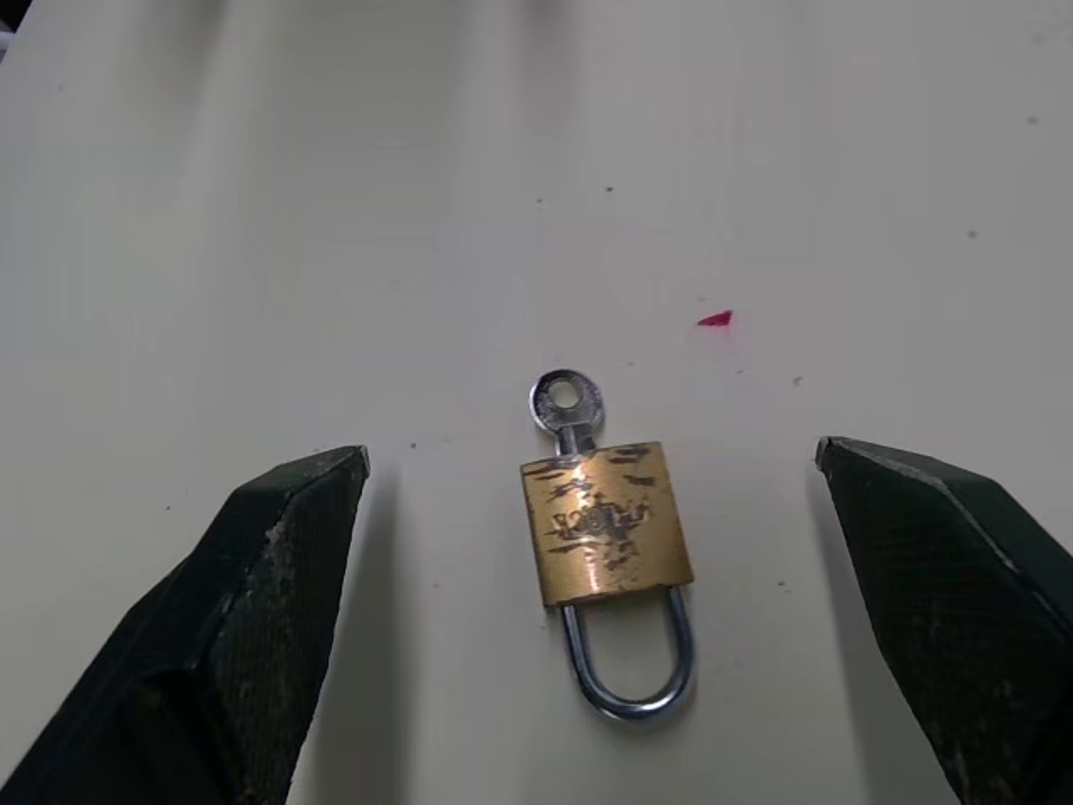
**Question:** How wide is the padlock from the gripper's point of view? Give it in mm. Leave out the unit.
**Answer:** 23

**Question:** How far is the padlock from where the picture was taken? Give it in mm. Leave out the unit.
**Answer:** 101

**Question:** The padlock, length end to end? Give it in mm. Leave out the unit.
**Answer:** 57

